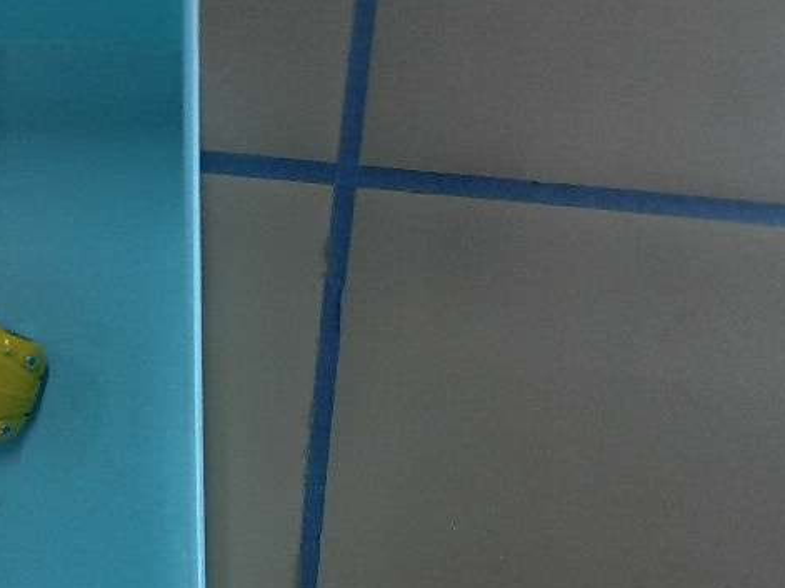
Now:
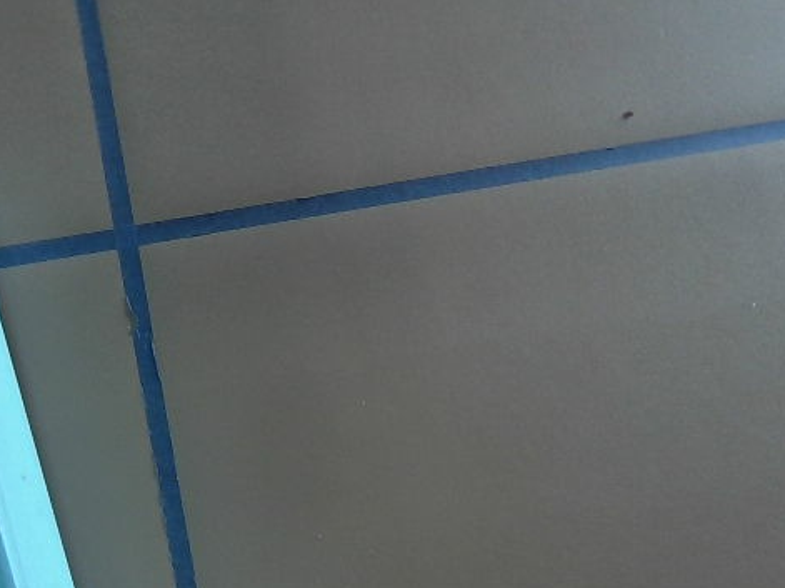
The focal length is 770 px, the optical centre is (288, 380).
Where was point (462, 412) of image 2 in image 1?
[634, 445]
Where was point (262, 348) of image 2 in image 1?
[452, 327]
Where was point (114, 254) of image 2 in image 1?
[329, 189]
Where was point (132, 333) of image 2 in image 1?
[325, 277]
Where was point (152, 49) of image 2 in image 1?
out of view
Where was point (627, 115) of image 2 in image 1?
out of view
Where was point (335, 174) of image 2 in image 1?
[579, 164]
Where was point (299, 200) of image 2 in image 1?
[533, 182]
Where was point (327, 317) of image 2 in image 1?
[527, 312]
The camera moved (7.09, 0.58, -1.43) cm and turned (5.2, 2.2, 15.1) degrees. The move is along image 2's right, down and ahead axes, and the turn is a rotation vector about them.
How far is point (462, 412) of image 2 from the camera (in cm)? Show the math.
Match in image 1: (634, 445)
Lens distortion: small
Corrected for the turn = (634, 445) rotated by (-5.2, -2.2, -15.1) degrees = (615, 425)
Shift in x = 615 - 462 = 153 px
Pixels from centre = 615 - 288 = 327 px
Depth = (focal length · move right - pixels from centre · move ahead) / shift = (770 · 7.09 - 327 · (-1.43)) / 153 = (5459.3 - (-467.61)) / 153 = 5926.91 / 153 = 38.7 cm
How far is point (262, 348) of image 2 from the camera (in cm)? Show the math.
Match in image 1: (452, 327)
Lens distortion: small
Corrected for the turn = (452, 327) rotated by (-5.2, -2.2, -15.1) degrees = (411, 360)
Shift in x = 411 - 262 = 149 px
Pixels from centre = 411 - 288 = 123 px
Depth = (focal length · move right - pixels from centre · move ahead) / shift = (770 · 7.09 - 123 · (-1.43)) / 149 = (5459.3 - (-175.89)) / 149 = 5635.19 / 149 = 37.8 cm
